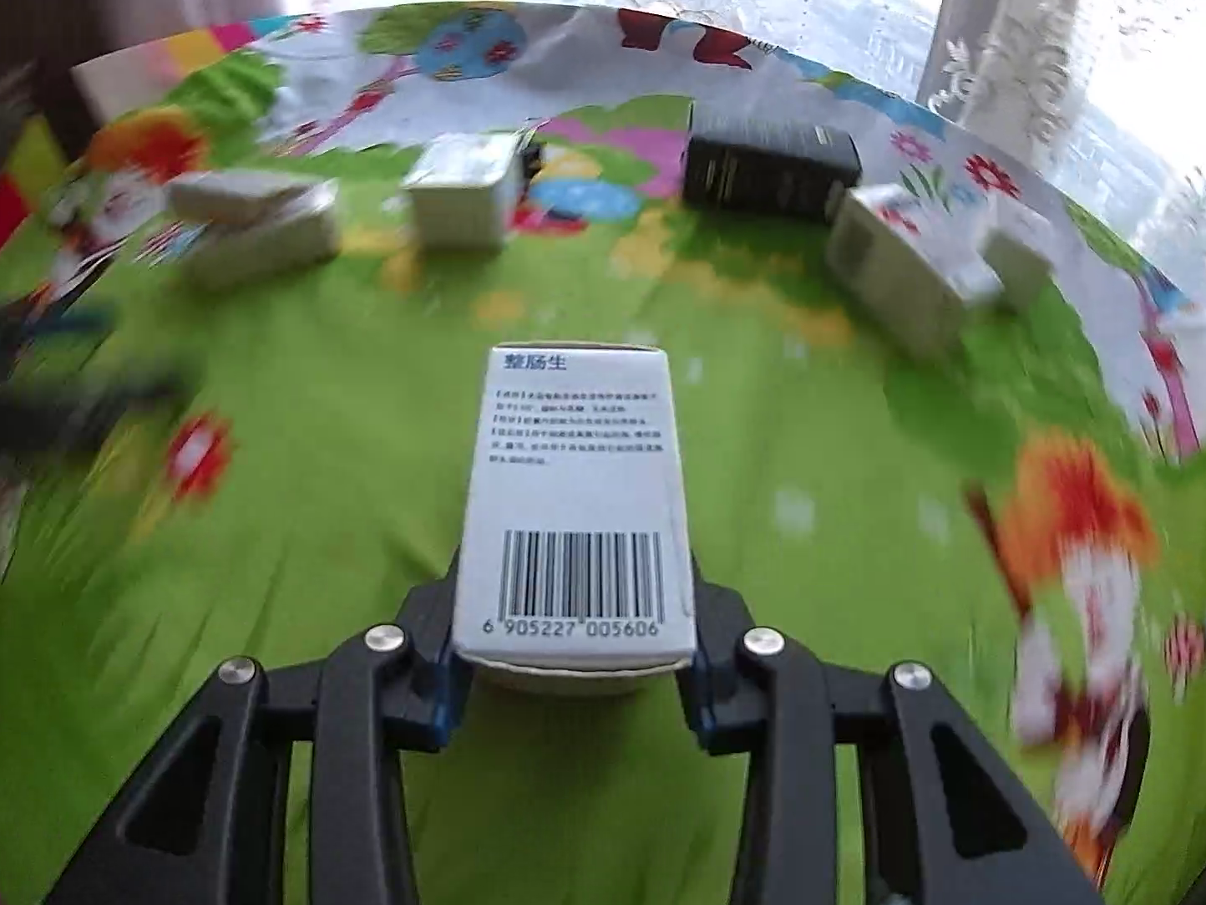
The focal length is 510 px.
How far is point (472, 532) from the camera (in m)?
0.086
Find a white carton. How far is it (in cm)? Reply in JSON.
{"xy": [460, 203], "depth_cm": 18.9}
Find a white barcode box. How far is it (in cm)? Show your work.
Position in the image: (575, 508)
Opposite edges: (464, 511), (686, 511)
Span in pixels = 686 - 464 = 222 px
True span ≈ 3.9 cm
Distance from the camera = focal length * true span / span in pixels = 510 * 3.9 / 222 = 9.0 cm
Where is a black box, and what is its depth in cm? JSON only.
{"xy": [769, 169], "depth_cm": 20.4}
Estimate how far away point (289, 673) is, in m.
0.068
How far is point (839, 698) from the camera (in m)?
0.065
